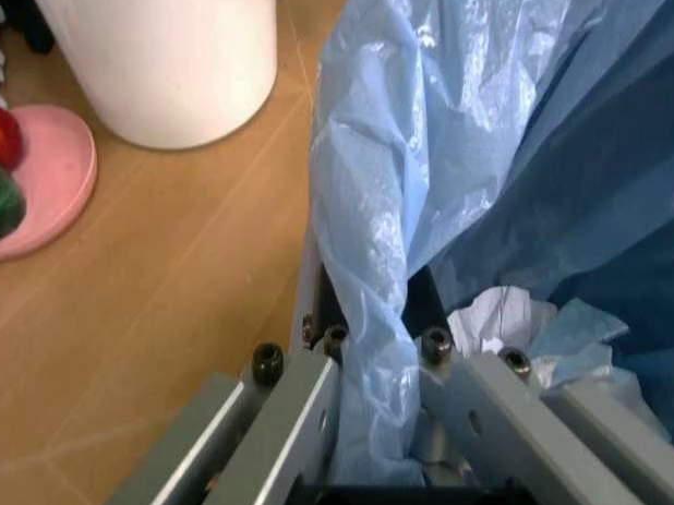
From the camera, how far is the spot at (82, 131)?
0.557 m
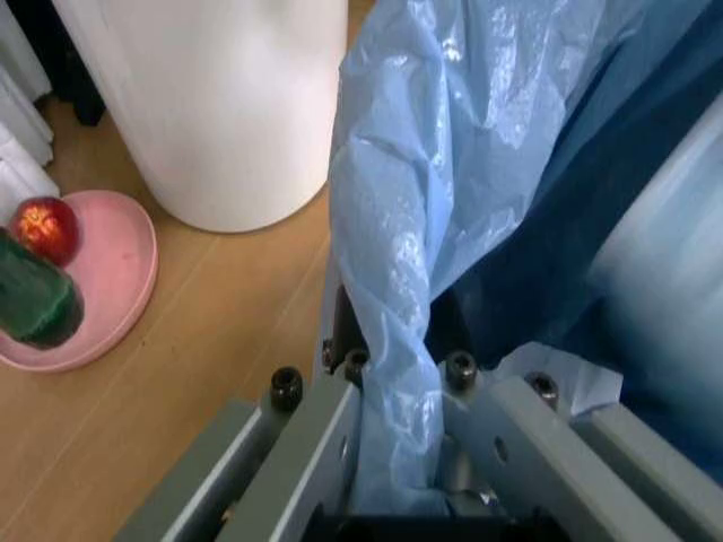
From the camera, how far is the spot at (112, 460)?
0.428 m
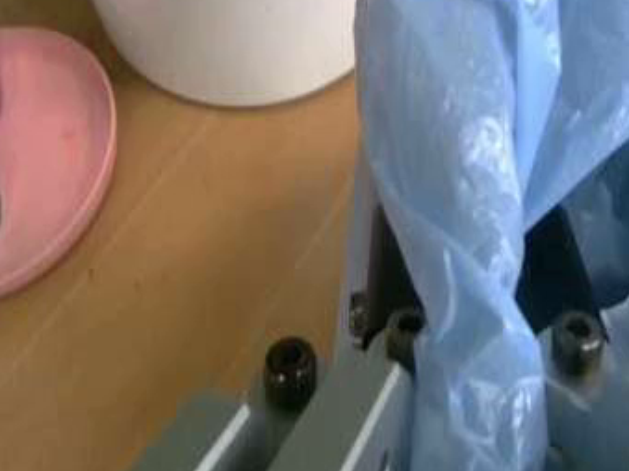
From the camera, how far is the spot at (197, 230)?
0.550 m
